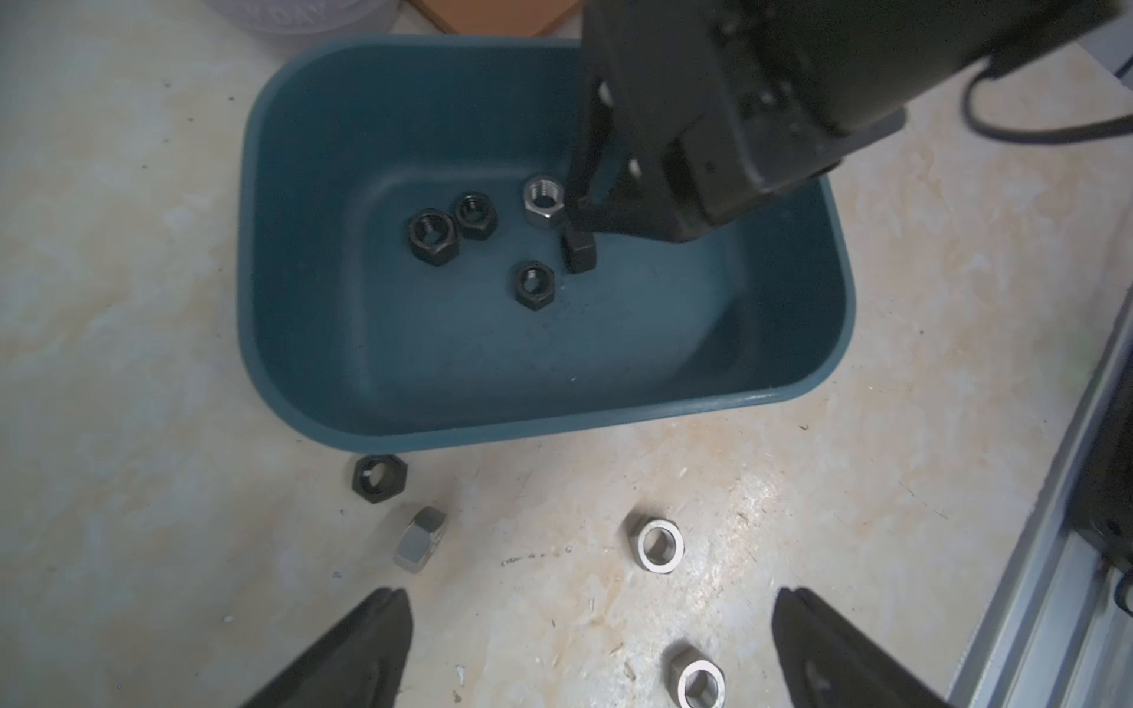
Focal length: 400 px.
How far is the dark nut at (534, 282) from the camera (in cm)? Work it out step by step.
Real size ≈ 2.5 cm
Opposite edges: (534, 261), (534, 310)
Apparent size = 310 - 261 = 49 px
Depth = focal length · real size / apparent size = 400 · 2.5 / 49 = 20.4 cm
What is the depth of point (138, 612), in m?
0.166
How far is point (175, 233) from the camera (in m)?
0.198
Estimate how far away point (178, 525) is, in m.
0.174
